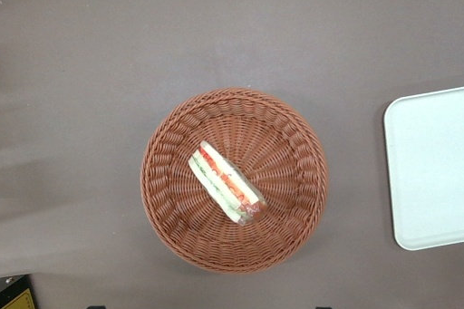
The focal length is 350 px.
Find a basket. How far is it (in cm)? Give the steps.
Pixel: (174, 213)
Opposite edges: (140, 180), (327, 180)
Span in pixels = 327 - 140 = 187 px
Real span: about 28.9 cm
Depth = focal length * real span / span in pixels = 350 * 28.9 / 187 = 54.1 cm
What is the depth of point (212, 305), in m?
0.644
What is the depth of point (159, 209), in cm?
56.5
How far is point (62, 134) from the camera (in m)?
0.585
